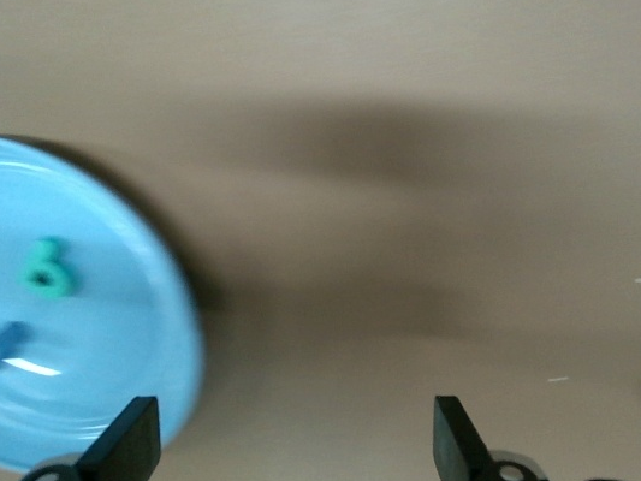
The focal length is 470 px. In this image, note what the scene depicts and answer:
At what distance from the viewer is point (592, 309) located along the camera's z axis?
23.0 cm

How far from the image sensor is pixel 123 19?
0.659 feet

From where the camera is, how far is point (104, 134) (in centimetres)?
22.0

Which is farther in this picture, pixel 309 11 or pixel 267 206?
pixel 267 206

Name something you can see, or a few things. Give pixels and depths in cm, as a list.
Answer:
- blue plate (168, 296): 23.0 cm

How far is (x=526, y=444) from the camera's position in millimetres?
263

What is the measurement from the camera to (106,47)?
0.674ft

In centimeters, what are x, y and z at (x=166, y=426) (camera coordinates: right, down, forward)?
(-8.3, 10.0, 25.2)

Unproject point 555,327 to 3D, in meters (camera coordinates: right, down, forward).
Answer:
(0.119, 0.044, 0.235)

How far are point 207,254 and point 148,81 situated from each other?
86mm

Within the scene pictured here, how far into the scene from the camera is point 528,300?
231mm

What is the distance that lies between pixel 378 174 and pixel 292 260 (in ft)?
0.198

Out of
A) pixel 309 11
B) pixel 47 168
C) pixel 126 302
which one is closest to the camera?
pixel 309 11

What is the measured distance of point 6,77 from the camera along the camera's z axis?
0.214 meters

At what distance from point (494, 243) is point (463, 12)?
0.104 m

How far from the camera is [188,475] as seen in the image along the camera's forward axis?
0.966 ft

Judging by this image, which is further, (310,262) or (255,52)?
(310,262)

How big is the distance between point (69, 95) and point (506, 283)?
8.94 inches
